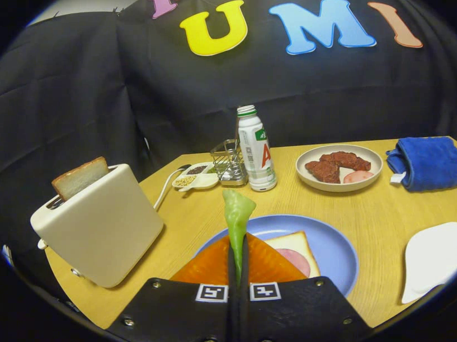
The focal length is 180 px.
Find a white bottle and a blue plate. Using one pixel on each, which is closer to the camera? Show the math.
White bottle: pixel (255, 150), depth ≈ 37.4 cm
Blue plate: pixel (332, 245), depth ≈ 19.9 cm
Depths: 19.9 < 37.4
Closer to the camera: blue plate
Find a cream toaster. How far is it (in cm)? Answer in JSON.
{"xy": [103, 225], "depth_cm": 19.9}
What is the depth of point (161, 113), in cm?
82.9
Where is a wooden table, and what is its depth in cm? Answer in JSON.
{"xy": [377, 212], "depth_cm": 24.2}
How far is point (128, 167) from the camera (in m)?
0.27
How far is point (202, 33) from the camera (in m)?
0.61
